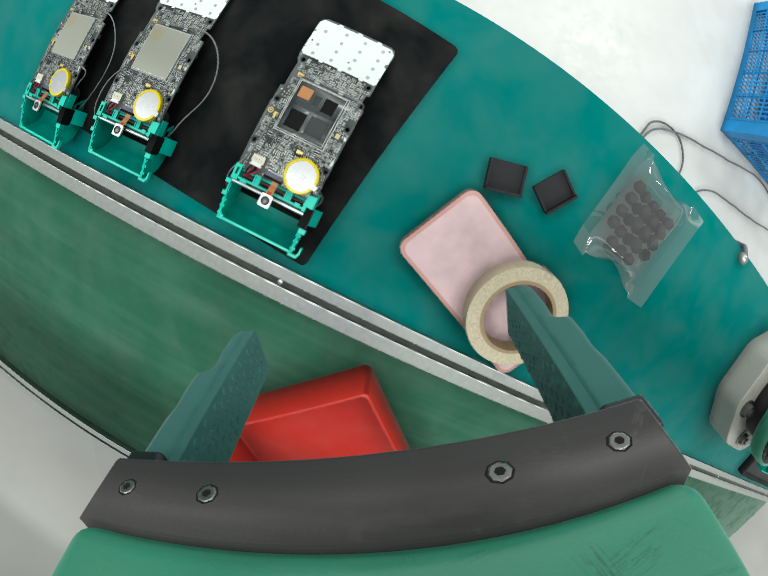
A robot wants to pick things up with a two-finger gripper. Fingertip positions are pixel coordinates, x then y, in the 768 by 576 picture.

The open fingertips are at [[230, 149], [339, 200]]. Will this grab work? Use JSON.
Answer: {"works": true}

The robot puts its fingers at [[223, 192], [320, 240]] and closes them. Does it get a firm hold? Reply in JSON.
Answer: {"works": false, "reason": "off_balance"}

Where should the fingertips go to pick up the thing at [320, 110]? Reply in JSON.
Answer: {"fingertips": [[253, 112], [358, 156]]}

